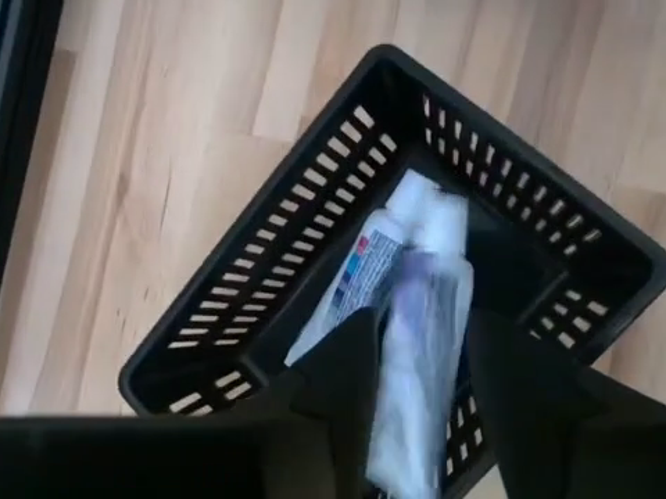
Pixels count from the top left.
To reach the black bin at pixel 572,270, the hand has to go right.
